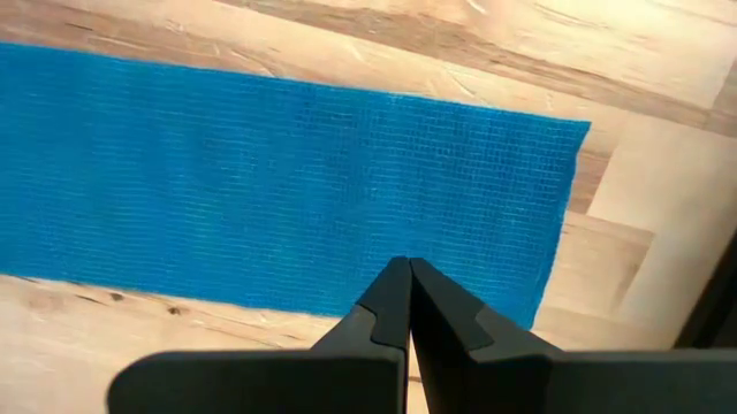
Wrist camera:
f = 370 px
If you numbered the flat stretch and the flat strip from right to left, which would get number 1: the flat stretch or the flat strip?
the flat strip
To shift the view from the flat strip toward the flat stretch, should the camera pan right or left?
left
